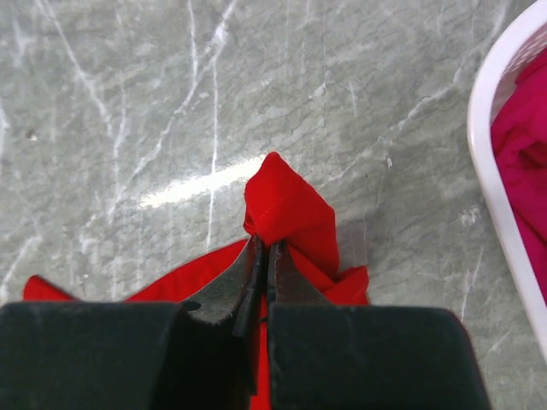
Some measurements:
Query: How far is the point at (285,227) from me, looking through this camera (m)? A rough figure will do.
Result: 0.13 meters
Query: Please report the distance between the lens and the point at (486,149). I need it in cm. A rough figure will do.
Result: 18 centimeters
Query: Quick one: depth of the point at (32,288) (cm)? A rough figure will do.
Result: 37 centimeters
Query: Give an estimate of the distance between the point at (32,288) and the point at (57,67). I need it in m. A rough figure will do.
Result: 0.24 meters
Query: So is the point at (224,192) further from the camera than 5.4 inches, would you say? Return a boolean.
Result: true
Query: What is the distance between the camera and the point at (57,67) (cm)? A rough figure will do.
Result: 34 centimeters
